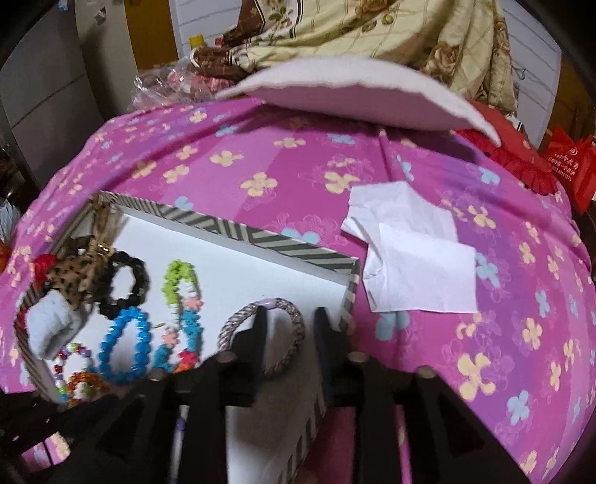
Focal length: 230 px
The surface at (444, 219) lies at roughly 0.21 metres from the camera.
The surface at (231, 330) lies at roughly 0.15 metres from the camera.
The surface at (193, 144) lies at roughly 0.33 metres from the camera.
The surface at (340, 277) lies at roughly 0.16 metres from the camera.
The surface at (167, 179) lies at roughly 0.27 metres from the camera.
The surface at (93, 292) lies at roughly 0.15 metres from the camera.
